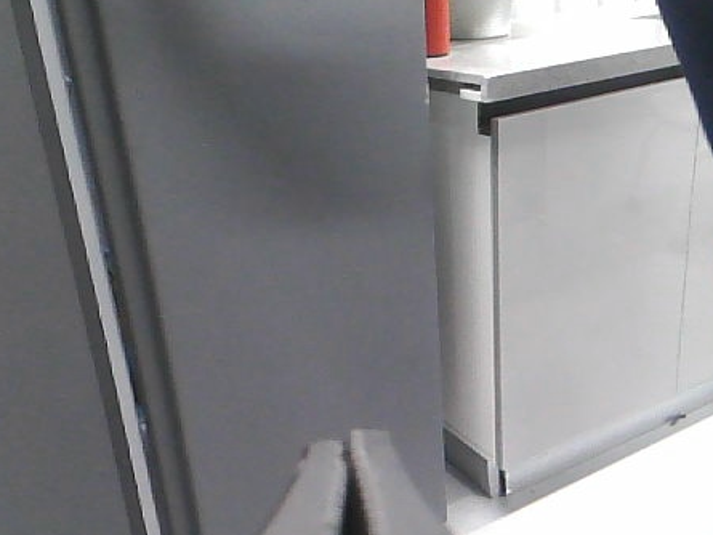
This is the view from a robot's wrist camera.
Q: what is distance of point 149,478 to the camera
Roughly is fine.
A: 1009mm
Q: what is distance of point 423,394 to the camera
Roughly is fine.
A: 1165mm
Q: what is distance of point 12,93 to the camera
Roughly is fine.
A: 813mm
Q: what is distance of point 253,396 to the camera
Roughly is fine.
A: 1011mm
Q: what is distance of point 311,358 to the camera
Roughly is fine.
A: 1041mm
